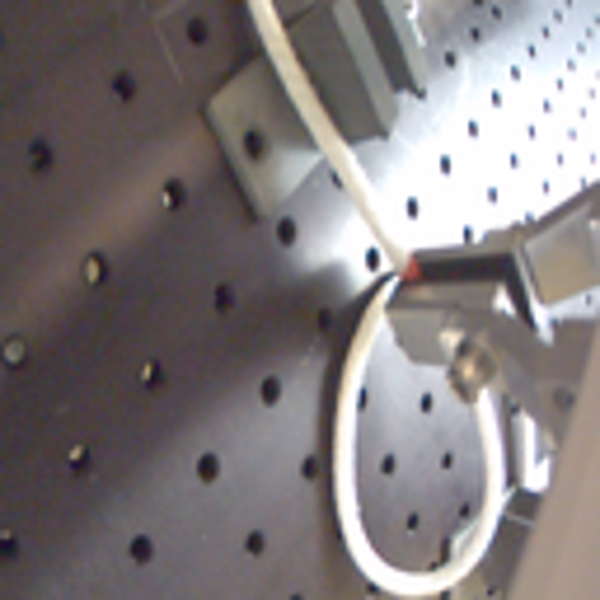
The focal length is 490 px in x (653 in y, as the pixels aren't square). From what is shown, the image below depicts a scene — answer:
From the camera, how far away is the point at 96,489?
0.11 metres

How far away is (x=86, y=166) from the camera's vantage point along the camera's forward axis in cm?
10.7

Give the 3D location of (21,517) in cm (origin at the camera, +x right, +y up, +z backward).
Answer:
(-6.7, -3.8, -10.0)

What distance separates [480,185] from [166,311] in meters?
0.14

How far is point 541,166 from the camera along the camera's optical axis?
0.23 m

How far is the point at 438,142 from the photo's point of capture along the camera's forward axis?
0.18 meters

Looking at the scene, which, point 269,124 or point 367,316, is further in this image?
point 367,316

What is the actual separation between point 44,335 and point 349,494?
9.6 cm

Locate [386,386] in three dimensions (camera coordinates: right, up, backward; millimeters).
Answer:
(28, -21, -167)

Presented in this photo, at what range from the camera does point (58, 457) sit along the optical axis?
10.5 cm

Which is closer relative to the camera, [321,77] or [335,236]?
[321,77]

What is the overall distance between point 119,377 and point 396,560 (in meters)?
0.12

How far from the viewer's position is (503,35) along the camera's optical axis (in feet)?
0.68

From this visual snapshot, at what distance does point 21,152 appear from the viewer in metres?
0.10

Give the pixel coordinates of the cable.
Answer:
[353,175]

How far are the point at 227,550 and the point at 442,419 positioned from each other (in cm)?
9.5

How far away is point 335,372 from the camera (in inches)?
6.03

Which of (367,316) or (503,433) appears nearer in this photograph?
(367,316)
